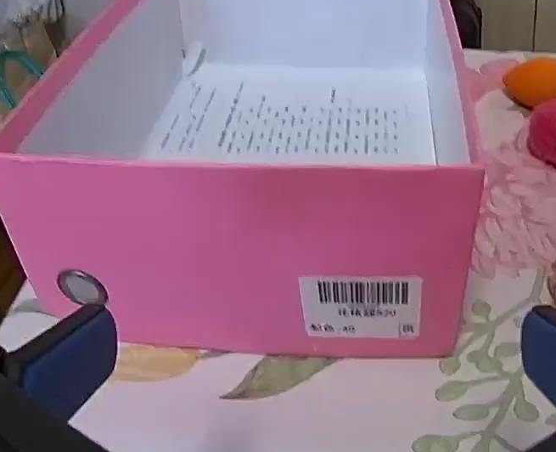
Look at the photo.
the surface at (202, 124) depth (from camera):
17.8 inches.
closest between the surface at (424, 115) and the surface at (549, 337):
The surface at (549, 337).
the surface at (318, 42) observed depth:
18.9 inches.
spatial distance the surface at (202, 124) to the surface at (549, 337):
14.2 inches.
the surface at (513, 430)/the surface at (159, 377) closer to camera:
The surface at (513, 430).
